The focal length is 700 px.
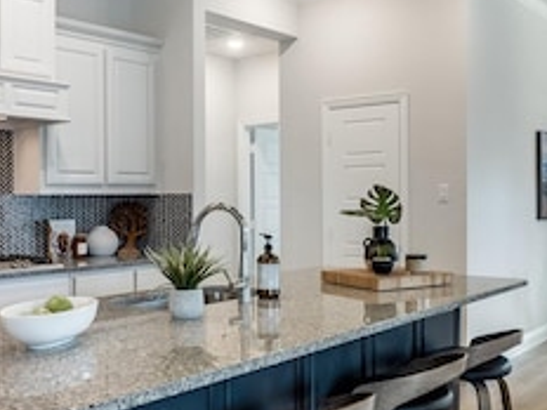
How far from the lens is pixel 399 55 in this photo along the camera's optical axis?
5204 millimetres

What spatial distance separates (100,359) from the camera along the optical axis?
1784 millimetres

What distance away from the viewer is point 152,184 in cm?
493

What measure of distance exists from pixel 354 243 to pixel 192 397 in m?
3.38

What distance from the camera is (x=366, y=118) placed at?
5350 millimetres

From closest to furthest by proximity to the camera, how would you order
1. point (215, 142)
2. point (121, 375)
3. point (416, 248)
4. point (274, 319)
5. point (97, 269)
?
point (121, 375) → point (274, 319) → point (97, 269) → point (416, 248) → point (215, 142)

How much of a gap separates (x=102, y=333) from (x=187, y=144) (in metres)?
2.79

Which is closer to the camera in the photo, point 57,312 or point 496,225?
point 57,312

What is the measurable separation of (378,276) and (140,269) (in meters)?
1.86

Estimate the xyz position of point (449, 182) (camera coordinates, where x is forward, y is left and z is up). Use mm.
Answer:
(5001, -1202, 157)

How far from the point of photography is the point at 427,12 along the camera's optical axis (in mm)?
5075

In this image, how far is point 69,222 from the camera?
463 cm

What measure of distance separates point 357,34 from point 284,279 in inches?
101

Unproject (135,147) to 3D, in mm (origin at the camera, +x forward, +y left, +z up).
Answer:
(4817, 970, 402)

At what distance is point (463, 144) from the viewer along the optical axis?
493cm

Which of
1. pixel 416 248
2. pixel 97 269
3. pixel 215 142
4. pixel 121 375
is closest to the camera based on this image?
pixel 121 375

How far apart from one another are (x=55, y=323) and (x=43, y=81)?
252 cm

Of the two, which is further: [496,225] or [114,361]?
[496,225]

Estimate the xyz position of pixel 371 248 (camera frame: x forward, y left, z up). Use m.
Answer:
(3.23, -0.43, -0.20)

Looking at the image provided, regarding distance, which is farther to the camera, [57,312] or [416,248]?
[416,248]

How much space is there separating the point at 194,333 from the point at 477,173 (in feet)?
11.3

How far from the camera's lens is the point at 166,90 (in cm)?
490

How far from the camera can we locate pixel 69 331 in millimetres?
1899
